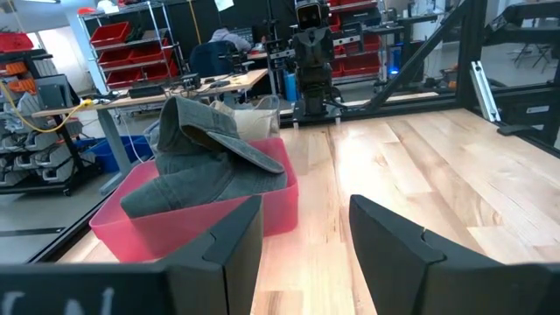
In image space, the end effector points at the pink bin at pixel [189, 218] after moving down.
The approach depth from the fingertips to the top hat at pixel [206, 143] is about 10in.
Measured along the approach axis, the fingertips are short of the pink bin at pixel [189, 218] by 8in.
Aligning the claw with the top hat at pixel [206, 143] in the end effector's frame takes 4in to the left and 2in down.
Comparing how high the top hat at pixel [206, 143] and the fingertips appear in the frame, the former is higher.
